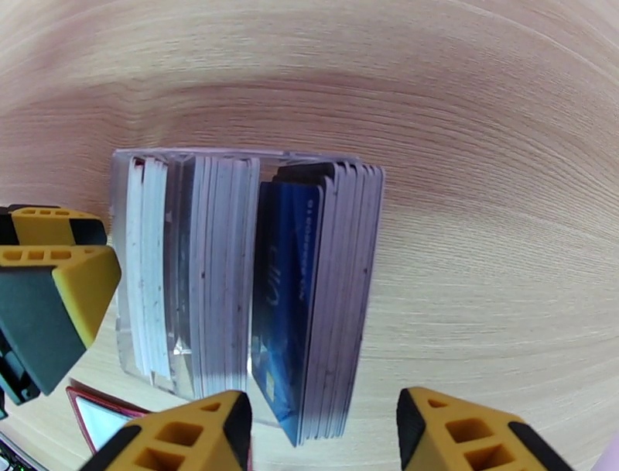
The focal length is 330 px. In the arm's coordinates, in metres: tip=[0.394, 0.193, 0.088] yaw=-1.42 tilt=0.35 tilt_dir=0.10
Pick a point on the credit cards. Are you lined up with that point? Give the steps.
Credit cards: at (282, 311)
Spot straight below the gripper: (327, 405)
Gap right in the image ~ -0.013 m
Gap up in the image ~ 0.026 m
Image right, in the arm's axes = (cos(yaw), sin(yaw)) = (cos(-1.42), sin(-1.42)) = (0.150, -0.989)
Image up, in the arm's axes = (-sin(yaw), cos(yaw)) = (0.989, 0.150)
Move = gap right * image right + gap up * image up = -0.013 * (0.150, -0.989) + 0.026 * (0.989, 0.150) = (0.024, 0.017) m
New position = tip + move = (0.394, 0.193) + (0.024, 0.017) = (0.418, 0.210) m
Length of the move = sqrt(0.024**2 + 0.017**2) = 0.029 m
Lined up (within 0.02 m)? 0.029 >= 0.02, so no
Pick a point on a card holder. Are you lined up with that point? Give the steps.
Card holder: at (223, 279)
Spot straight below the gripper: (327, 405)
Gap right in the image ~ -0.032 m
Gap up in the image ~ 0.036 m
Image right, in the arm's axes = (cos(yaw), sin(yaw)) = (cos(-1.42), sin(-1.42)) = (0.150, -0.989)
Image up, in the arm's axes = (-sin(yaw), cos(yaw)) = (0.989, 0.150)
Move = gap right * image right + gap up * image up = -0.032 * (0.150, -0.989) + 0.036 * (0.989, 0.150) = (0.031, 0.037) m
New position = tip + move = (0.394, 0.193) + (0.031, 0.037) = (0.425, 0.230) m
Length of the move = sqrt(0.031**2 + 0.037**2) = 0.048 m
Lined up (within 0.02 m)? 0.048 >= 0.02, so no
